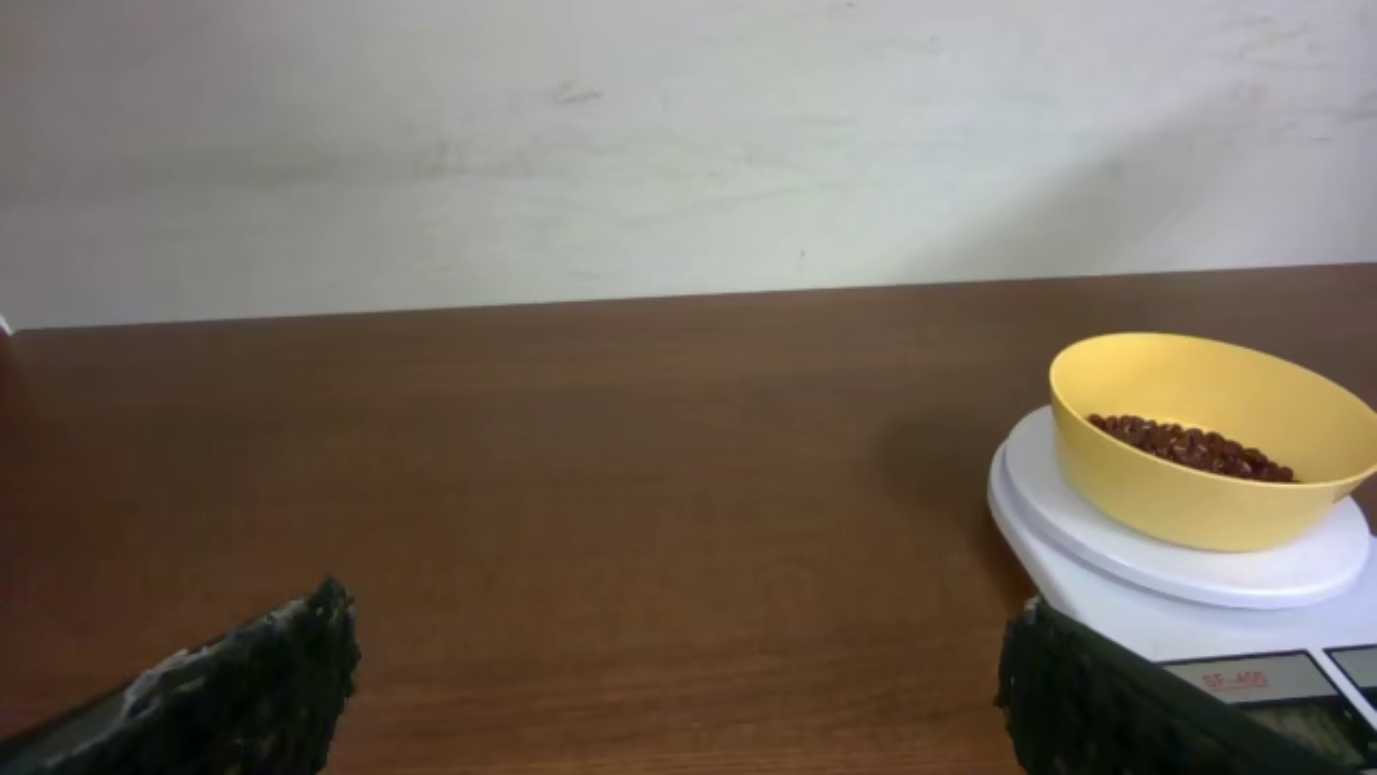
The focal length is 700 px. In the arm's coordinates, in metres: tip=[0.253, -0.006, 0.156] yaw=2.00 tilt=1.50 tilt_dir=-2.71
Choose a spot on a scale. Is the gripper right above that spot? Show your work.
Scale: at (1251, 621)
Going straight down, the gripper lands: below the picture
Error right in the picture ≈ 0.215 m
Error up in the picture ≈ 0.125 m
Picture right, in the arm's axes = (cos(yaw), sin(yaw)) = (cos(2.00), sin(2.00)) = (-0.416, 0.909)
Picture up, in the arm's axes = (-sin(yaw), cos(yaw)) = (-0.909, -0.416)
Move = error right × picture right + error up × picture up = 0.215 × (-0.416, 0.909) + 0.125 × (-0.909, -0.416) = (-0.203, 0.143) m
New position = tip + move = (0.253, -0.006) + (-0.203, 0.143) = (0.050, 0.137) m
Length of the move = √((-0.203)² + 0.143²) = 0.248 m
Lined up (within 0.02 m)? 0.248 ≥ 0.02, so no
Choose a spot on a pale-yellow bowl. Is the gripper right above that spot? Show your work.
Pale-yellow bowl: at (1188, 379)
Going straight down, the gripper lands: below the picture
Error right in the picture ≈ 0.244 m
Error up in the picture ≈ 0.236 m
Picture right, in the arm's axes = (cos(yaw), sin(yaw)) = (cos(2.00), sin(2.00)) = (-0.416, 0.909)
Picture up, in the arm's axes = (-sin(yaw), cos(yaw)) = (-0.909, -0.416)
Move = error right × picture right + error up × picture up = 0.244 × (-0.416, 0.909) + 0.236 × (-0.909, -0.416) = (-0.316, 0.124) m
New position = tip + move = (0.253, -0.006) + (-0.316, 0.124) = (-0.063, 0.118) m
Length of the move = √((-0.316)² + 0.124²) = 0.339 m
Lined up (within 0.02 m)? 0.339 ≥ 0.02, so no
